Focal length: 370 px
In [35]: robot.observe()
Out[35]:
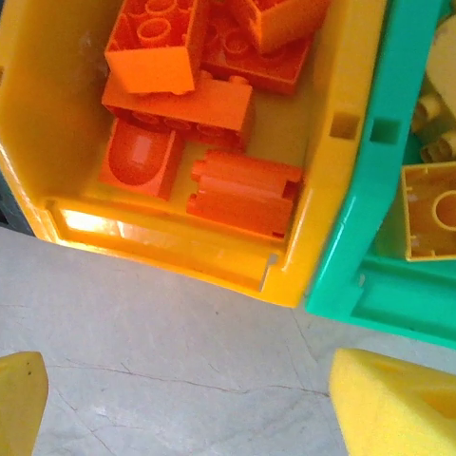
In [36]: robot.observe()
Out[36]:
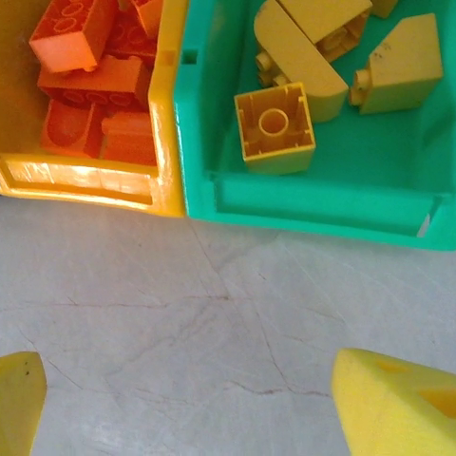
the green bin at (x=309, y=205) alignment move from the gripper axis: right by 5.5cm, up by 0.9cm
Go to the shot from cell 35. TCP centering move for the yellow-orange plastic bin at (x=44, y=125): left by 5.5cm, up by 4.5cm
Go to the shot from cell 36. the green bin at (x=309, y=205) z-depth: 16.5cm
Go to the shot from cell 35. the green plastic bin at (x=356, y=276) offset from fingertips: right by 5.6cm, up by 0.5cm, forward by 3.5cm
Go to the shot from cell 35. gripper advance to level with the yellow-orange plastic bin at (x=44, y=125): 8.0cm
